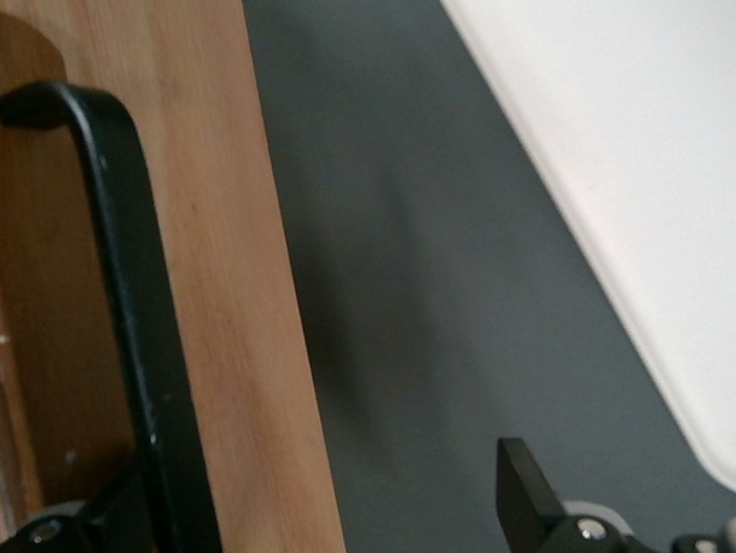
Q: Estimate the camera's range to the handle seen at <137, 304>.
A: 11.0 cm
Q: Give me the range from the camera to the point at <464, 371>.
A: 37.1 cm
Q: For this photo, is the point at <56, 388> or the point at <258, 53> closer to the camera?
A: the point at <56, 388>
Q: Tell me the distance from the viewpoint to the point at <474, 495>.
A: 38.1 cm
Q: Not the pixel distance, the real one: how far is the handle seen at <137, 304> from the point at <198, 265>?
A: 6.4 cm
Q: Is the point at <198, 265> set back farther from the camera than the point at <442, 394>? Answer yes or no.
A: no
Q: the depth at the point at <282, 468>?
A: 18.6 cm
